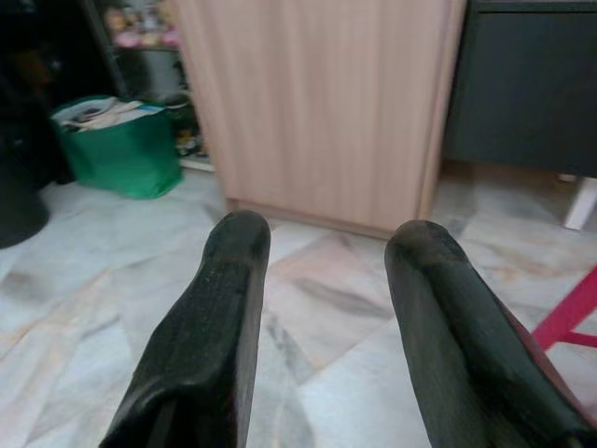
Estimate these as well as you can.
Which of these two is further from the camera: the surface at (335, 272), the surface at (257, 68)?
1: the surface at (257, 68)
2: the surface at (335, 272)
2

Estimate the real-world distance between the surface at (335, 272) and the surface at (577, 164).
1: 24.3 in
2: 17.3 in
1

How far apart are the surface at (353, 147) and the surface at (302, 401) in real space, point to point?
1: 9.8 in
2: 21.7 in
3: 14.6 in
2

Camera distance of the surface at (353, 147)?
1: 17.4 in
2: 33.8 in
2

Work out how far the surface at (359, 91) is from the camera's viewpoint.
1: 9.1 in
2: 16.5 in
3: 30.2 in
3

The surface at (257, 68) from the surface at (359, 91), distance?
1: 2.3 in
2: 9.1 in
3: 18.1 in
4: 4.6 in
2

